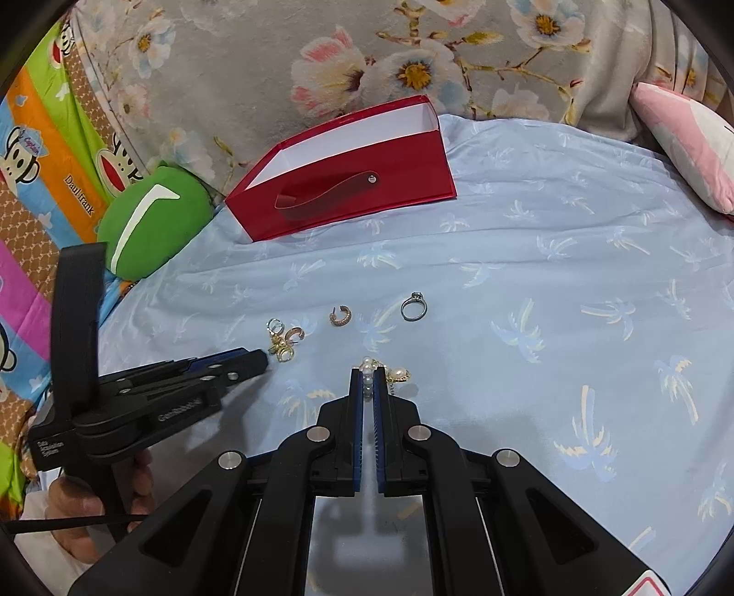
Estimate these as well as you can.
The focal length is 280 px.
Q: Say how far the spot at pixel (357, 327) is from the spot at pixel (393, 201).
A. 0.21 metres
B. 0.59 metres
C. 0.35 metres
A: A
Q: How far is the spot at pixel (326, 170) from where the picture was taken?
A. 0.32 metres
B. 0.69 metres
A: A
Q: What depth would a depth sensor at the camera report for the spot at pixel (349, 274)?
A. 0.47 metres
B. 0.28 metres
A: B
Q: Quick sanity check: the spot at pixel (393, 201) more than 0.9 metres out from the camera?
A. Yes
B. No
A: B
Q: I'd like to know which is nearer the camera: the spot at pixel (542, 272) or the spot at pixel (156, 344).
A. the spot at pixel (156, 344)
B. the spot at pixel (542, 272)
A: B
